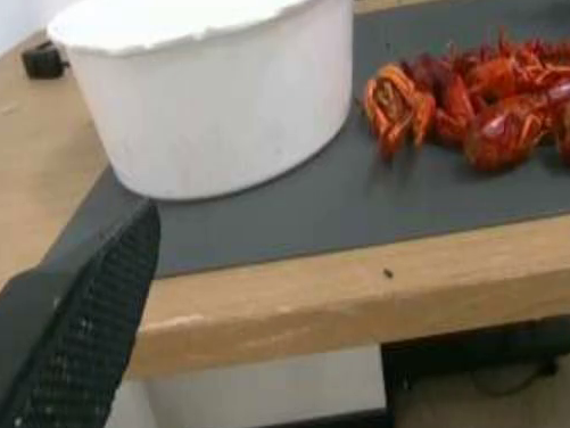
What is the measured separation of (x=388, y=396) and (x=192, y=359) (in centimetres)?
103.0

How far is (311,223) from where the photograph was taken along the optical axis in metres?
0.338

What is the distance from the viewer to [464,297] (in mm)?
275

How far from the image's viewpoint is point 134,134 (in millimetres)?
370

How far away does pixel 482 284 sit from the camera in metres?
0.271

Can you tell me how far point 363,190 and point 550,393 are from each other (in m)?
1.127

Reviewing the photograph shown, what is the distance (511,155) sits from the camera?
0.321m

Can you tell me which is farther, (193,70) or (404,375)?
(404,375)

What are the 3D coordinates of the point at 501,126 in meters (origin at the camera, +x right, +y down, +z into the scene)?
(0.128, -0.038, 0.316)

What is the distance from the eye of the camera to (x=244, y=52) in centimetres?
32.9

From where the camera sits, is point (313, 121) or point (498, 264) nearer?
point (498, 264)

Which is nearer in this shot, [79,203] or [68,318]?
[68,318]

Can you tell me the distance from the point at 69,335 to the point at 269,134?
0.920ft

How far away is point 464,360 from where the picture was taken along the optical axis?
1.300 metres

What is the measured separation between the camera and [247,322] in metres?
0.295

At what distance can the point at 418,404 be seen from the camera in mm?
1333

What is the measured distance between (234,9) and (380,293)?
306 mm

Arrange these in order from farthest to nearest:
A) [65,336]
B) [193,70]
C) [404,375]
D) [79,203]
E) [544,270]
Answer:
[404,375] → [79,203] → [193,70] → [544,270] → [65,336]

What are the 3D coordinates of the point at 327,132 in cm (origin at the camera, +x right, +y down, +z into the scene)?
(3.0, -4.3, 39.3)

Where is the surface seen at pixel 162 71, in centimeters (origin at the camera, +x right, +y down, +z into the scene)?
(-7.3, -6.4, 33.4)

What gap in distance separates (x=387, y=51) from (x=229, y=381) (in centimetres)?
85.6

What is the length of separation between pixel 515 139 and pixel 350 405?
3.267 feet

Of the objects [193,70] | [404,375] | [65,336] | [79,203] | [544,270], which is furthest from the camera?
[404,375]
